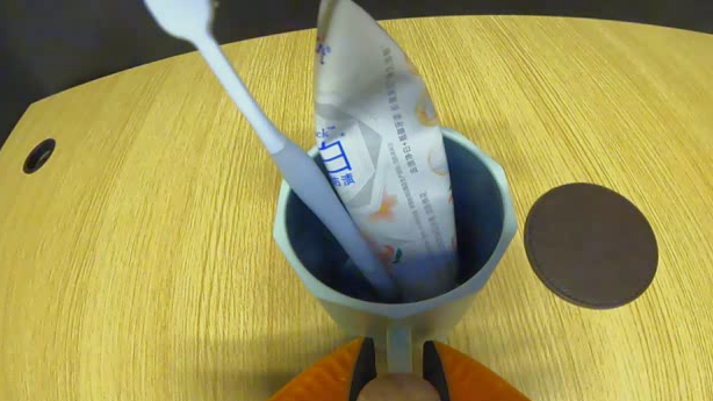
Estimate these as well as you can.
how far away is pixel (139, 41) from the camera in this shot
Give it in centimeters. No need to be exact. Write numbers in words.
thirty-six centimetres
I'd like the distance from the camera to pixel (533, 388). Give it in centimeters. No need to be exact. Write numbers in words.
eighteen centimetres
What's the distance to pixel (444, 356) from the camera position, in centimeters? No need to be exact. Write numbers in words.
twelve centimetres
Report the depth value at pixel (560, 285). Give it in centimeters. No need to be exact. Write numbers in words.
twenty-one centimetres
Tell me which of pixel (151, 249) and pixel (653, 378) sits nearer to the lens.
pixel (653, 378)
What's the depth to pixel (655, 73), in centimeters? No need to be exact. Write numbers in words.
thirty-two centimetres
